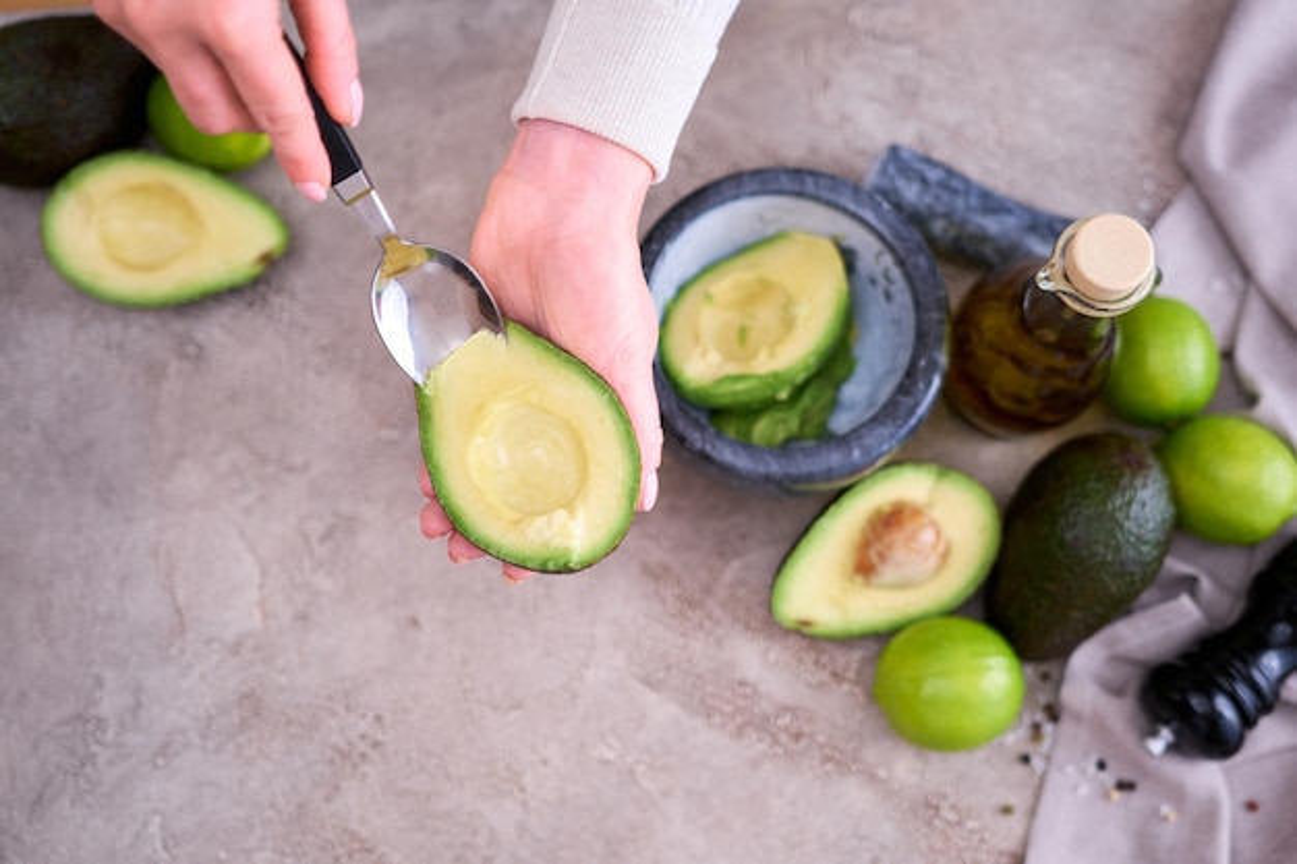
Q1. How far away does point (1051, 52) sit from the point where this was shot? No need to be exact. Spell it out.
A1. thirty-five inches

Q2. How far away does the metal spoon seen at (405, 270) sit from the point where this was shot? No need to be exact. Spell it out.
A2. twenty-eight inches

Q3. Quick one: depth of the avocado half on counter seen at (156, 231)? No need to be exact. Spell it out.
A3. thirty-three inches

Q4. Tell me the distance from the viewpoint to the whole dark avocado seen at (1080, 543). No need to be exact. Spell it out.
A4. thirty inches

Q5. How far from the camera would you say point (1132, 419) is? No need to be exact. Spell it out.
A5. thirty-three inches

Q6. I need the actual distance from the halved avocado in hand seen at (529, 452) to the whole dark avocado seen at (1080, 543), not the on-screen one. No need to be exact. Spell it out.
A6. nine inches

Q7. What distance separates the avocado half on counter seen at (156, 231) from the metal spoon seen at (405, 270)? No need to be exact. Spell it out.
A7. seven inches

Q8. Can you see whether point (1113, 63) or the halved avocado in hand seen at (529, 452) is farther from the camera?
A8. point (1113, 63)

